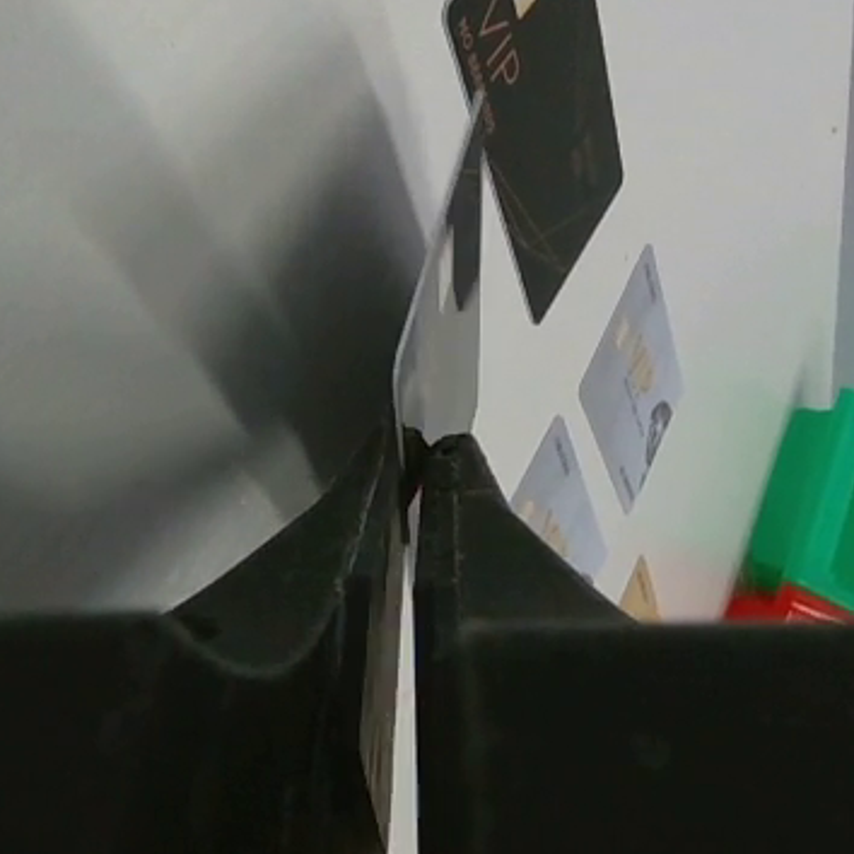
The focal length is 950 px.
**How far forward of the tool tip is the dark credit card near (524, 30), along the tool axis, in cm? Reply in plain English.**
8.5 centimetres along the approach axis.

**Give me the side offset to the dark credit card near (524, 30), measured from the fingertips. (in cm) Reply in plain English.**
Approximately 1.7 centimetres to the right.

